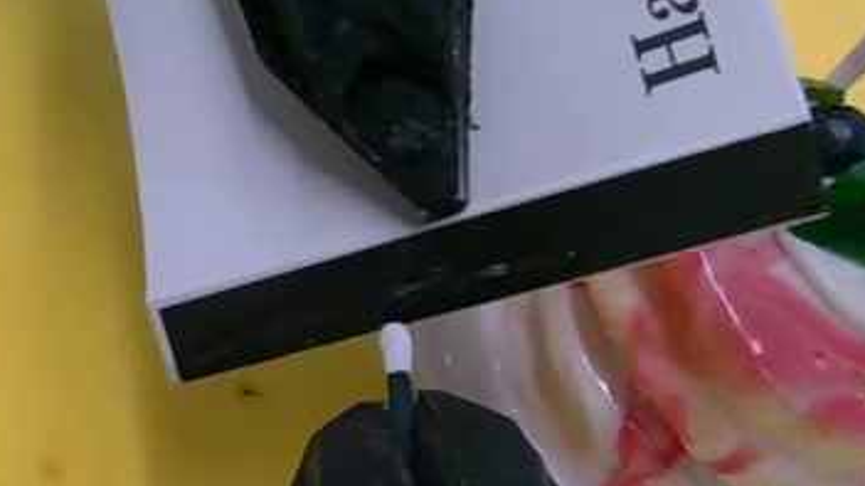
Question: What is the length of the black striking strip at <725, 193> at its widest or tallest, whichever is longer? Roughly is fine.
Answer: 79 mm.

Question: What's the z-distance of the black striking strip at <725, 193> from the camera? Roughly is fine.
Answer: 107 mm.

